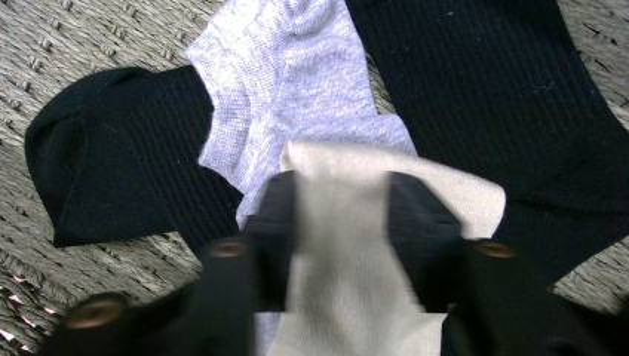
Find a cream sock. Give the pixel, then the depth in cm.
=> (349, 251), 9 cm
Estimate how far from the lens the spot at (310, 279) is. A rough figure will do.
=> 9 cm.
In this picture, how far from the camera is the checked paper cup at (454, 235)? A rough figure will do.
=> No checked paper cup visible.
